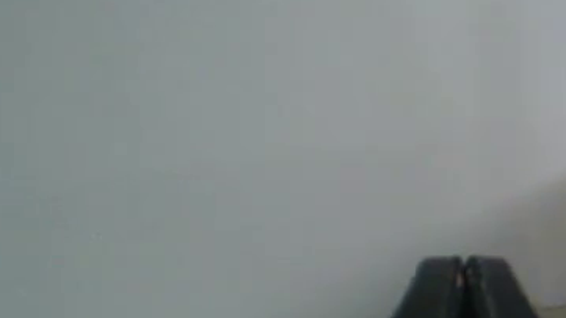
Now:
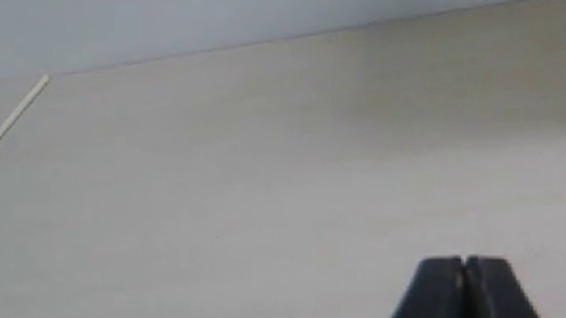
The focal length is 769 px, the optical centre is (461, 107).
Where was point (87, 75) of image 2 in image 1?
out of view
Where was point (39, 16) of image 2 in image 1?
[79, 312]
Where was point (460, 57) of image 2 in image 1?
out of view
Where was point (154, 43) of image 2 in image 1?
out of view
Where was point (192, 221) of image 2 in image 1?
out of view
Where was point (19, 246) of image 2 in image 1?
out of view
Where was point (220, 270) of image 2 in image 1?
out of view
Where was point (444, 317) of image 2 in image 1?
on the gripper
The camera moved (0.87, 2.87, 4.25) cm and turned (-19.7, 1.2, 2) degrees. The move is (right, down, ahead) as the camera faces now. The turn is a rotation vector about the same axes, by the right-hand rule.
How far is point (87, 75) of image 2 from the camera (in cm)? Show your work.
Same point in image 1: out of view, so can't triangulate
Depth ≈ 68.1 cm
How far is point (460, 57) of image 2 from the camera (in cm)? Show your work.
Same point in image 1: out of view, so can't triangulate
Depth ≈ 60.5 cm
